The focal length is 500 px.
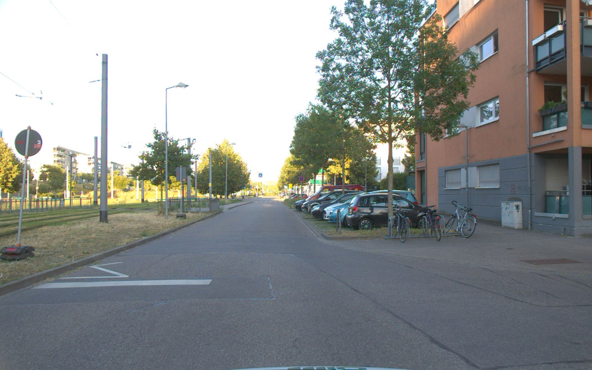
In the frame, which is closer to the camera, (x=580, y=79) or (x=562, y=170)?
(x=580, y=79)

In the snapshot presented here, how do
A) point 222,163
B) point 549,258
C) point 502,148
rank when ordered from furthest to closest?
point 222,163, point 502,148, point 549,258

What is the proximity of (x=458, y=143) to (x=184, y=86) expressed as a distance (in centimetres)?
1546

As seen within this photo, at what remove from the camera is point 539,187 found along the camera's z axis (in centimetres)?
1863

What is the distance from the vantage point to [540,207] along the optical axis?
61.1ft

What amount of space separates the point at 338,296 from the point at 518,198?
48.8ft

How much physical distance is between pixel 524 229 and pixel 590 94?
5.74m

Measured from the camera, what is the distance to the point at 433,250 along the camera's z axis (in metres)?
13.8

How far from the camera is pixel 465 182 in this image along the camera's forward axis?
2555 centimetres

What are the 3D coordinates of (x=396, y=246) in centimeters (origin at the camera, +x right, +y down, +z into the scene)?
(289, 185, 1499)

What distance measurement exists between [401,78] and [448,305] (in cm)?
1053

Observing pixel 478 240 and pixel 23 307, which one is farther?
pixel 478 240

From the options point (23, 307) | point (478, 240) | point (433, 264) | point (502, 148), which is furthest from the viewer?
point (502, 148)

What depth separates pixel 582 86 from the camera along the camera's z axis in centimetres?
1936

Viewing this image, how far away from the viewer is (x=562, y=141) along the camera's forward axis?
55.4 ft

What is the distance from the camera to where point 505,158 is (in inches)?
829

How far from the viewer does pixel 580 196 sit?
16147mm

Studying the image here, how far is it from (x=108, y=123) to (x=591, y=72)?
20.6 metres

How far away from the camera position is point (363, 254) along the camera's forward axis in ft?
43.6

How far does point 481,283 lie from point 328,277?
277 centimetres

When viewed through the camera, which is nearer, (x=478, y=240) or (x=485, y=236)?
(x=478, y=240)

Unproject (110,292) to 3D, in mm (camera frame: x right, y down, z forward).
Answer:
(-3033, 1677, 7945)

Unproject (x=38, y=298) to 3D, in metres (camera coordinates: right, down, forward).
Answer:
(-3.99, 1.69, 7.56)
